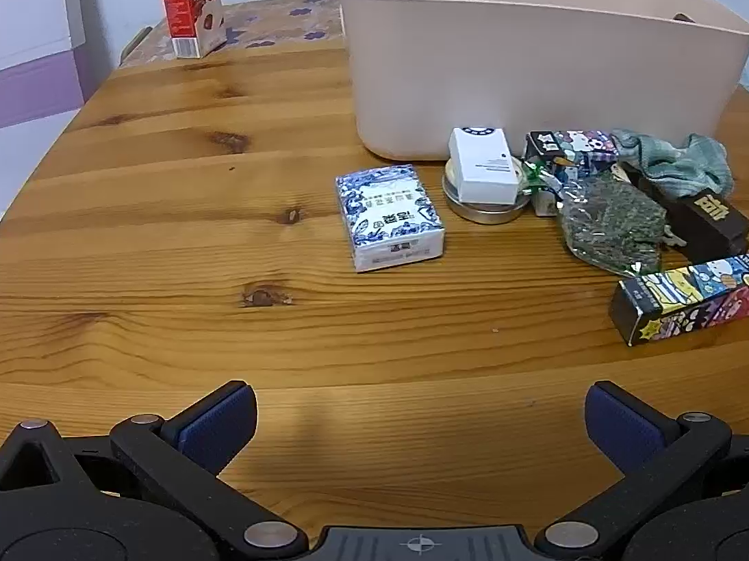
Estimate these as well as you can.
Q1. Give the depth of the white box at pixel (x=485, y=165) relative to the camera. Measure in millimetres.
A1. 276

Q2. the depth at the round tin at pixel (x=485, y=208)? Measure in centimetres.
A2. 28.7

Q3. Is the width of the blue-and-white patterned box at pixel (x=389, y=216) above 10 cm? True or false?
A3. false

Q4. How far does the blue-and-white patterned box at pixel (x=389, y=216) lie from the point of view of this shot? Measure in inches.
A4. 10.4

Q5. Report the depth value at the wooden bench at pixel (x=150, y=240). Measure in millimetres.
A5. 283

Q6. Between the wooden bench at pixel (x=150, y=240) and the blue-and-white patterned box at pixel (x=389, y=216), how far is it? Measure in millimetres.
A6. 152

